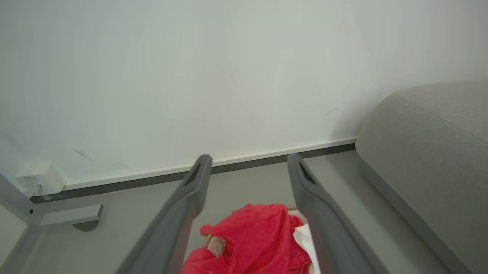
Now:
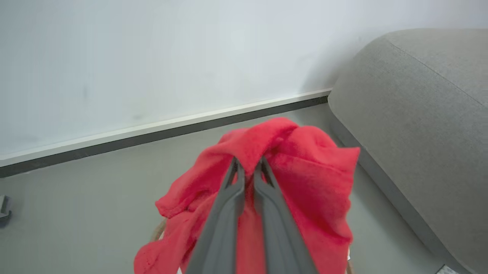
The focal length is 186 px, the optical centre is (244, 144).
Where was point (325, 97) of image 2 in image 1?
[352, 144]
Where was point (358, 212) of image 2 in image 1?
[392, 252]
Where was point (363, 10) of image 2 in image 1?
[378, 73]
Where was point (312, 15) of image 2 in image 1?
[332, 80]
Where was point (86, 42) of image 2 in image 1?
[177, 104]
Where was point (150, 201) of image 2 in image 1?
[200, 222]
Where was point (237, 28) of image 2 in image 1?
[274, 93]
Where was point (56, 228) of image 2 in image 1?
[129, 235]
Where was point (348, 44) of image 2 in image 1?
[369, 99]
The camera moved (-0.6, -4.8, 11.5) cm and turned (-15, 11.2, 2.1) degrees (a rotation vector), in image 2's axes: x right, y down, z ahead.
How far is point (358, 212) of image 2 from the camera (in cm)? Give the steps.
Same point in image 1: (392, 252)
Lens distortion: too large to triangulate
Depth ≈ 49.8 cm
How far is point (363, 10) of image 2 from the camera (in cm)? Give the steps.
Same point in image 1: (378, 73)
Lens distortion: too large to triangulate
Depth ≈ 49.9 cm
